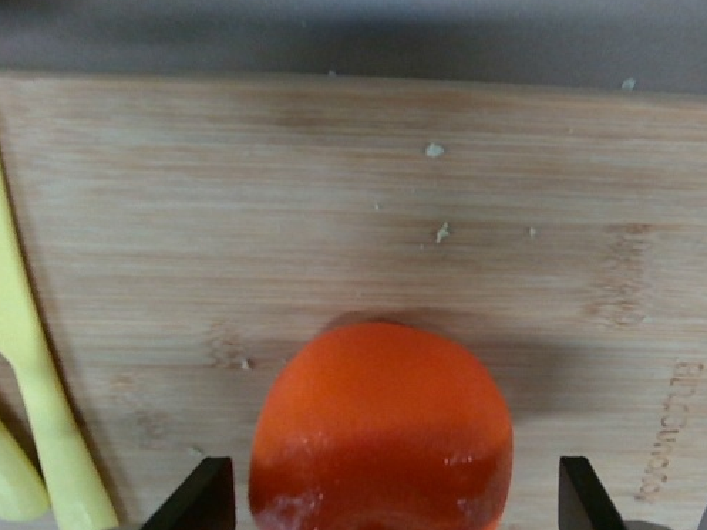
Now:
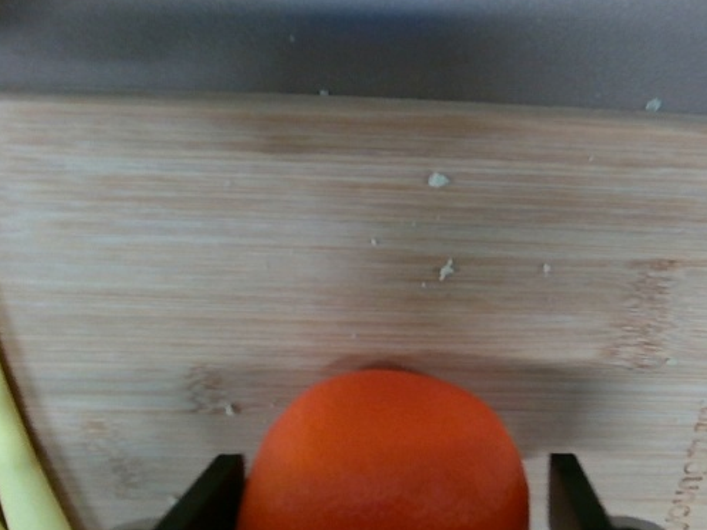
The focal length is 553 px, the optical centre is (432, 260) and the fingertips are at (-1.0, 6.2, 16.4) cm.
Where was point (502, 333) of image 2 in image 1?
[493, 292]
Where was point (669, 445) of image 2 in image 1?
[647, 399]
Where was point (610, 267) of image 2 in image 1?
[590, 231]
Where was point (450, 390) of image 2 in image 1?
[444, 346]
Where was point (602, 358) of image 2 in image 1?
[584, 316]
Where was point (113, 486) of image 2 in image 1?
[137, 437]
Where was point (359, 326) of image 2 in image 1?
[364, 285]
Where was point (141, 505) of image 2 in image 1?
[163, 455]
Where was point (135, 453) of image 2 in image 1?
[159, 406]
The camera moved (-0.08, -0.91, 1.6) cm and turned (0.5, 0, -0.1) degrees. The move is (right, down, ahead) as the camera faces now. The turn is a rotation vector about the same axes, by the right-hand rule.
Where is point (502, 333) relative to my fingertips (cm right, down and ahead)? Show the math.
Match in image 1: (493, 292)
Lens distortion: small
With the camera's turn undone = (493, 292) rotated by (-0.5, 0, 0.1) degrees = (493, 297)
Parallax in y = 297 - 333 = -36 px
Pixels from centre = 297 - 260 = 37 px
Depth = (focal length · move down - pixels from centre · move ahead) / parallax = (553 · (-0.91) - 37 · 1.6) / (-36) = (-503.23 - 59.2) / (-36) = -562.43 / (-36) = 15.6 cm
Right of the camera = (x - centre x) · depth / focal length = (502 - 432) · 15.6 / 553 = 2.0 cm
Down from the camera = (y - centre y) · depth / focal length = (333 - 260) · 15.6 / 553 = 2.1 cm
From the fingertips = (right, down, depth) - fingertips = (2.0, 2.1, 15.6) - (-1.0, 6.2, 16.4) = (3.0, -4.1, -0.8) cm
Would the fingertips close on that exact spot? no
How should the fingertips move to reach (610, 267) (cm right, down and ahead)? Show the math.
Match in image 1: (590, 231)
Lens distortion: small
With the camera's turn undone = (590, 231) rotated by (-0.5, 0, 0.1) degrees = (590, 236)
Parallax in y = 236 - 267 = -31 px
Pixels from centre = 236 - 260 = -24 px
Depth = (focal length · move down - pixels from centre · move ahead) / parallax = (553 · (-0.91) - (-24) · 1.6) / (-31) = (-503.23 - (-38.4)) / (-31) = -464.83 / (-31) = 15.0 cm
Right of the camera = (x - centre x) · depth / focal length = (610 - 432) · 15.0 / 553 = 4.8 cm
Down from the camera = (y - centre y) · depth / focal length = (267 - 260) · 15.0 / 553 = 0.2 cm
From the fingertips = (right, down, depth) - fingertips = (4.8, 0.2, 15.0) - (-1.0, 6.2, 16.4) = (5.8, -6.0, -1.4) cm
Would the fingertips close on that exact spot? no
